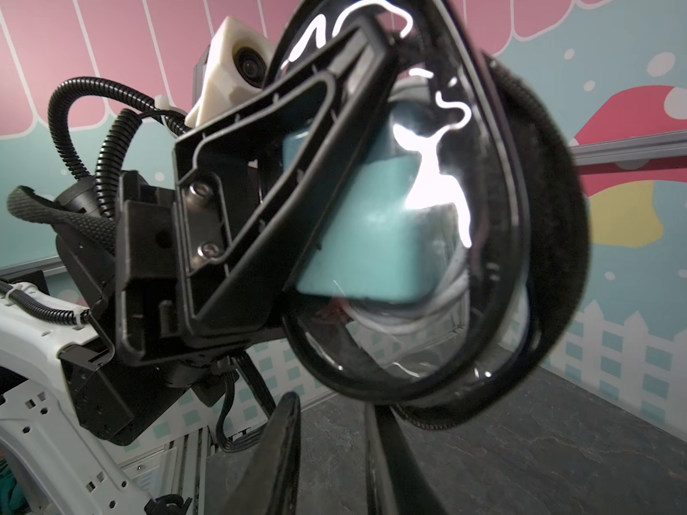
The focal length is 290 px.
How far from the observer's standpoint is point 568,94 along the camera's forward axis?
52.8 cm

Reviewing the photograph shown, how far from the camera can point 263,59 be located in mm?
140

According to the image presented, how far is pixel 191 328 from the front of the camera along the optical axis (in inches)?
3.13

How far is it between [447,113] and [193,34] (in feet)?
2.172

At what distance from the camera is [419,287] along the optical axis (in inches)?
2.60

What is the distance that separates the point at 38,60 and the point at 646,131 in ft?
3.152

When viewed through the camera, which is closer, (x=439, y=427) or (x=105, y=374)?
(x=439, y=427)

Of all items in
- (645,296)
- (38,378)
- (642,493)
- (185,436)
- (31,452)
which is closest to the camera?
(38,378)

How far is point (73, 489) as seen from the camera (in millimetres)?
285

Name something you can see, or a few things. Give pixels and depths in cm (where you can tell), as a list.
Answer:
- black-rimmed pouch (499, 250)
- teal charger (369, 241): 7.1 cm

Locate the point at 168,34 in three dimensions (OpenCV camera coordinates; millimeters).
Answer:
(-323, -383, 503)

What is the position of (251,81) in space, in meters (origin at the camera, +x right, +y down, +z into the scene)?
(-0.045, -0.081, 0.137)

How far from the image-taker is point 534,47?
1.816 ft

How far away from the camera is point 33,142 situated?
1.465 ft

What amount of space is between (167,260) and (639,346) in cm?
73.6

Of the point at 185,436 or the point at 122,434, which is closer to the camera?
the point at 122,434

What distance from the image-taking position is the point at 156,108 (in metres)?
0.157

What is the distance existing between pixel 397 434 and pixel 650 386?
71.0cm
